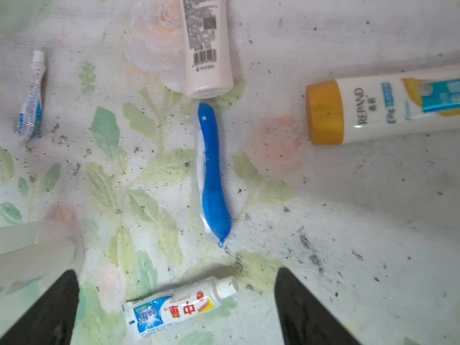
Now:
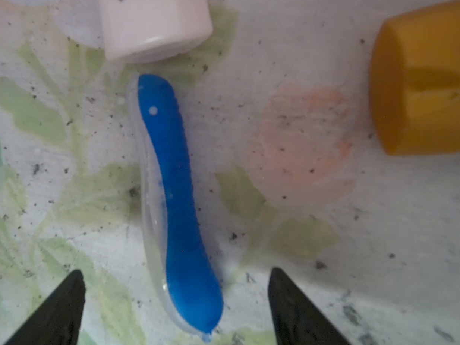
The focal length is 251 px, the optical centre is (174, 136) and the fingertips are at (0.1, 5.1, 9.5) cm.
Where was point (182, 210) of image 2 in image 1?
[213, 167]
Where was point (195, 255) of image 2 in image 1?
[218, 194]
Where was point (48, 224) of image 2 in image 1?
[136, 181]
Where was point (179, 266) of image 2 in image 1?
[209, 198]
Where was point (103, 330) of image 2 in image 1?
[157, 250]
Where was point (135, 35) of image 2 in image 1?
[201, 84]
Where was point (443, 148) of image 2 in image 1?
[331, 138]
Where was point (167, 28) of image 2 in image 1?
[213, 83]
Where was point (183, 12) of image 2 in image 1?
[221, 77]
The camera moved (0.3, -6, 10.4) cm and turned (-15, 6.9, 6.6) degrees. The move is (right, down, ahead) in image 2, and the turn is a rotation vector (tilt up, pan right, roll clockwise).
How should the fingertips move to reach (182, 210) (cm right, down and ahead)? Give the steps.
In image 1: (213, 167)
Lens distortion: small
Without the rotation = (213, 167) rotated by (15, -6.9, -6.6) degrees = (182, 98)
Shift in y = 98 - 210 = -112 px
Pixels from centre = 98 - 136 = -38 px
Depth = (focal length * move down - pixels from centre * move ahead) / shift = (251 * (-6) - (-38) * 10.4) / (-112) = (-1506 - (-395.2)) / (-112) = -1110.8 / (-112) = 9.9 cm
Right of the camera = (x - centre x) * depth / focal length = (182 - 174) * 9.9 / 251 = 0.3 cm
Down from the camera = (y - centre y) * depth / focal length = (210 - 136) * 9.9 / 251 = 2.9 cm
From the fingertips = (right, down, depth) - fingertips = (0.3, 2.9, 9.9) - (0.1, 5.1, 9.5) = (0.2, -2.2, 0.4) cm
Is that point where the fingertips would close? no
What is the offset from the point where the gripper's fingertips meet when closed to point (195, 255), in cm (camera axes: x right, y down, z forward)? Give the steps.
In image 1: (218, 194)
Lens distortion: small
Without the rotation = (218, 194) rotated by (15, -6.9, -6.6) degrees = (189, 124)
Shift in y = 124 - 255 = -131 px
Pixels from centre = 124 - 136 = -12 px
Depth = (focal length * move down - pixels from centre * move ahead) / shift = (251 * (-6) - (-12) * 10.4) / (-131) = (-1506 - (-124.8)) / (-131) = -1381.2 / (-131) = 10.5 cm
Right of the camera: about 0.9 cm
Down from the camera: about 4.6 cm
From the fingertips = (right, down, depth) - fingertips = (0.9, 4.6, 10.5) - (0.1, 5.1, 9.5) = (0.8, -0.5, 1.0) cm
Is that point where the fingertips would close? maybe
